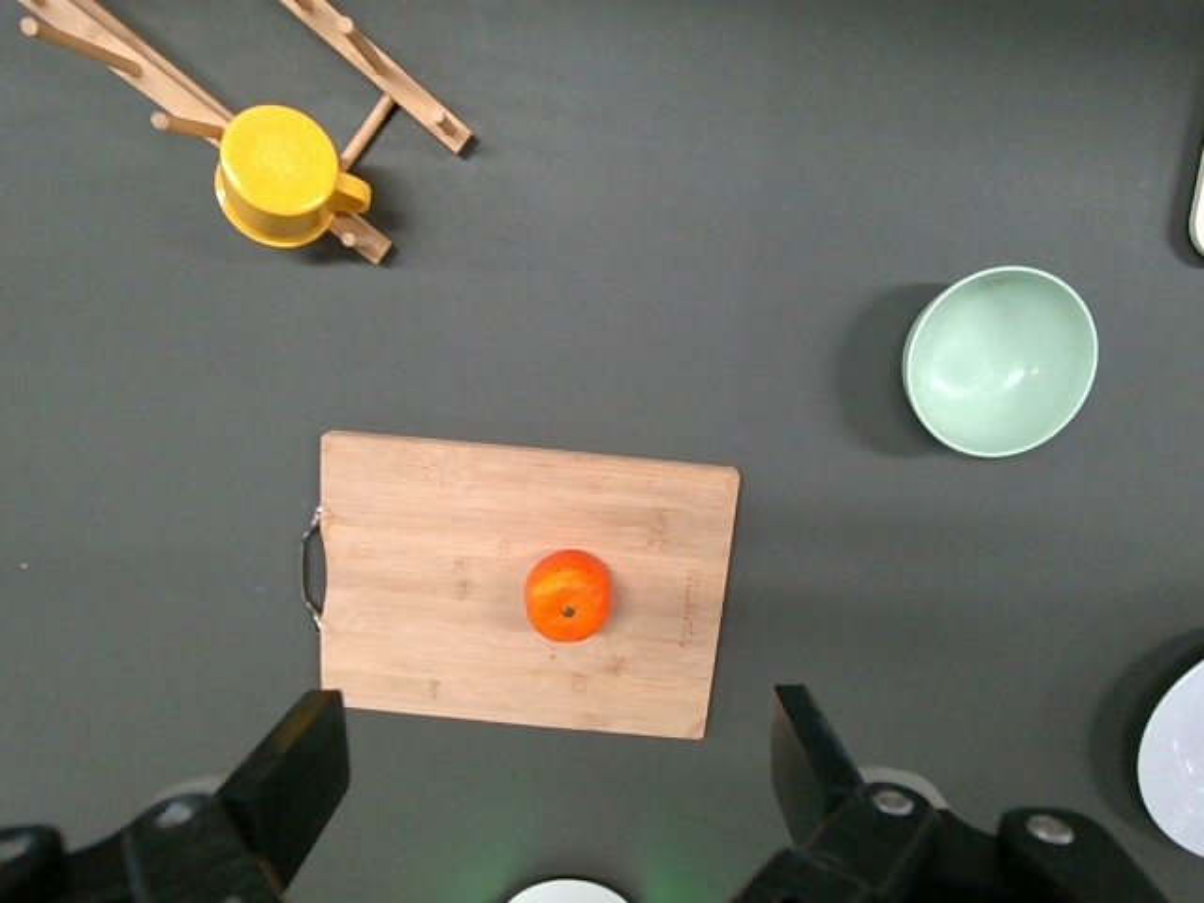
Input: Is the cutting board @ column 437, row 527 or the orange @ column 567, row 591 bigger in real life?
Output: the cutting board
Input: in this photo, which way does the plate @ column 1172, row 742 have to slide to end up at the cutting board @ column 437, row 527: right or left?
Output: left
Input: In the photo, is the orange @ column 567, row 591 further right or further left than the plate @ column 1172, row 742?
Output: left
